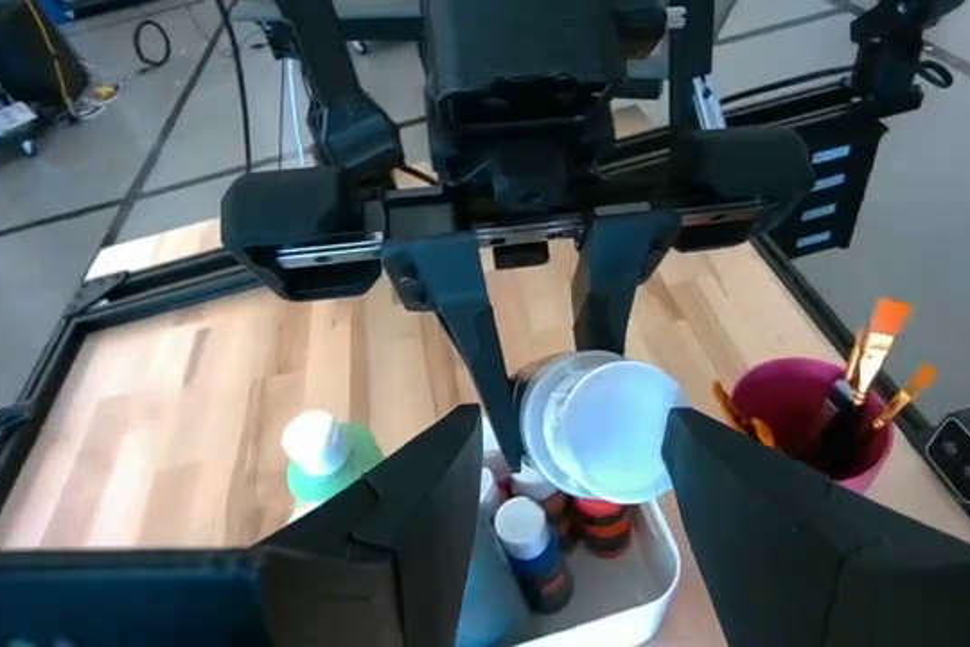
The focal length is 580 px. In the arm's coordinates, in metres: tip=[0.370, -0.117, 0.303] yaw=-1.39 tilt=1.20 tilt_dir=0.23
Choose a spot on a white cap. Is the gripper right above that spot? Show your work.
White cap: pixel (317, 448)
Where the gripper would land: (578, 430)
Error right in the picture ≈ -0.131 m
Error up in the picture ≈ 0.104 m (measured parallel to the ground, though from here the point appears below the landing spot)
Picture right, in the arm's axes = (cos(yaw), sin(yaw)) = (cos(-1.39), sin(-1.39)) = (0.180, -0.984)
Picture up, in the arm's axes = (-sin(yaw), cos(yaw)) = (0.984, 0.180)
Move = error right × picture right + error up × picture up = -0.131 × (0.180, -0.984) + 0.104 × (0.984, 0.180) = (0.079, 0.148) m
Goal = tip + move = (0.370, -0.117) + (0.079, 0.148) = (0.449, 0.031) m
Distance to move = √(0.079² + 0.148²) = 0.168 m
Lined up (within 0.02 m)? 0.168 ≥ 0.02, so no
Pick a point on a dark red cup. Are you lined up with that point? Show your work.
Dark red cup: pixel (780, 389)
Where the gripper would land: (578, 430)
Error right in the picture ≈ 0.106 m
Error up in the picture ≈ 0.147 m
Picture right, in the arm's axes = (cos(yaw), sin(yaw)) = (cos(-1.39), sin(-1.39)) = (0.180, -0.984)
Picture up, in the arm's axes = (-sin(yaw), cos(yaw)) = (0.984, 0.180)
Move = error right × picture right + error up × picture up = 0.106 × (0.180, -0.984) + 0.147 × (0.984, 0.180) = (0.164, -0.078) m
Goal = tip + move = (0.370, -0.117) + (0.164, -0.078) = (0.534, -0.195) m
Distance to move = √(0.164² + (-0.078)²) = 0.182 m
Lined up (within 0.02 m)? 0.182 ≥ 0.02, so no
